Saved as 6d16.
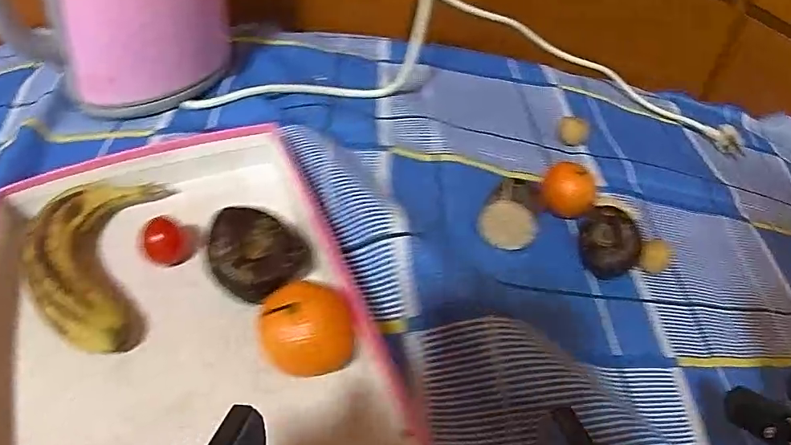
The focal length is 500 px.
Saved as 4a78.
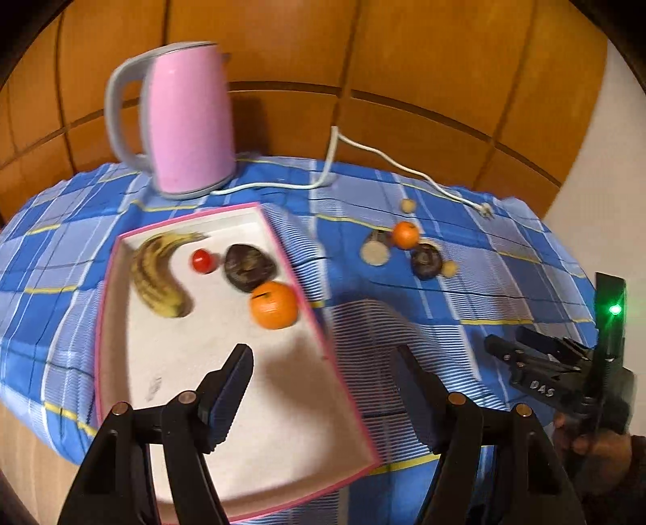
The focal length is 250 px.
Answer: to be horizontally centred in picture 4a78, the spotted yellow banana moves right.
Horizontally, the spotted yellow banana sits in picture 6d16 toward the left.
